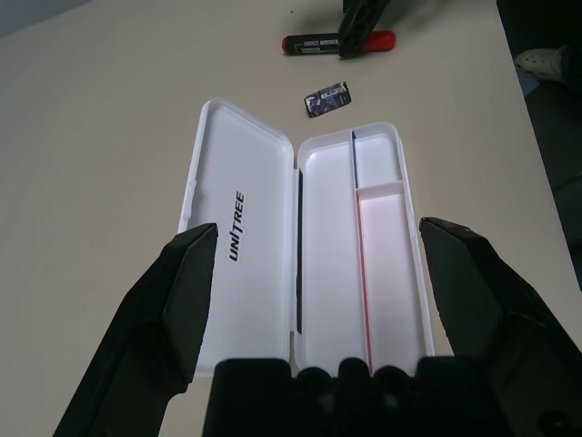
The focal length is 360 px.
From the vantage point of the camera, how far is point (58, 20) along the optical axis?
69.7 cm

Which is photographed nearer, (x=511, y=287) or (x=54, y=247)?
(x=511, y=287)

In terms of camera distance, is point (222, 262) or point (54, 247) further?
point (54, 247)

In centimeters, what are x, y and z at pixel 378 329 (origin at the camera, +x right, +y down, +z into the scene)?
(5.7, 7.2, 23.6)

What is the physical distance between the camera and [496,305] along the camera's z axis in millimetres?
77

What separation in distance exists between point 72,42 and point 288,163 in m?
0.565

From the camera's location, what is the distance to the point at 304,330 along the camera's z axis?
25.0cm

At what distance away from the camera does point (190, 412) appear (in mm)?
255

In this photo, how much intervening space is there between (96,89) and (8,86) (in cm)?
25.9

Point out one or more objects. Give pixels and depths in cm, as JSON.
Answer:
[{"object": "tray", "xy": [391, 274], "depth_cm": 24.9}]

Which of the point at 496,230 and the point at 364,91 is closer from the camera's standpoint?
the point at 496,230

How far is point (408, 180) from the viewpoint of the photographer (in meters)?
0.279

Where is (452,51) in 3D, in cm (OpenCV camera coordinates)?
(14.5, -15.2, 32.1)

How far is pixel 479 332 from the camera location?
3.30 inches

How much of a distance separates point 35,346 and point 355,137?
0.352 m

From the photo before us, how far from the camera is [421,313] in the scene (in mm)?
232

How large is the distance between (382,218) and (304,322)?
96 millimetres

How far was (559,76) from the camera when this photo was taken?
1074mm
